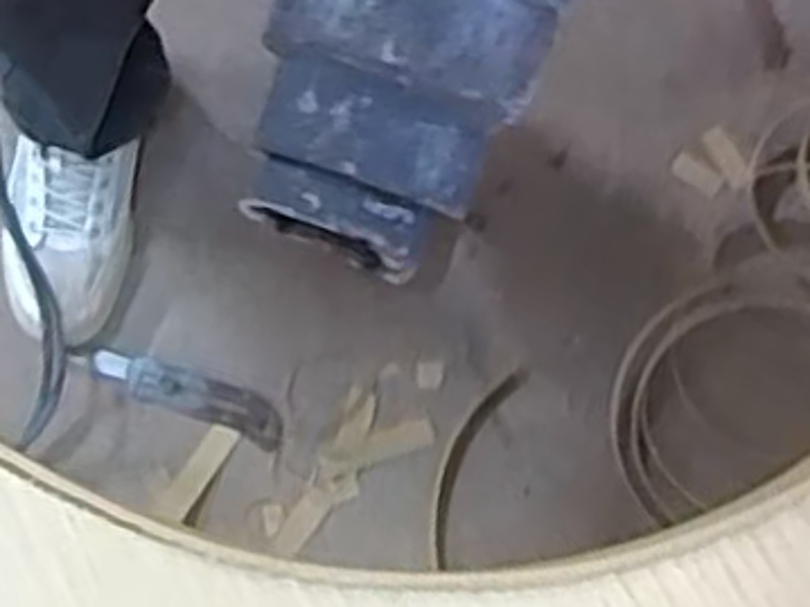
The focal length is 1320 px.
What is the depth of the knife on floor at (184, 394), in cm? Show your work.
Endpoints: (88, 354), (282, 430)
True size ≈ 17.1 cm
Size in pixels = √((282 − 88)² + (430 − 354)²) = 208 px
Distance from the camera = focal length × true size ÷ size in pixels = 1320 × 17.1 ÷ 208 = 108.5 cm
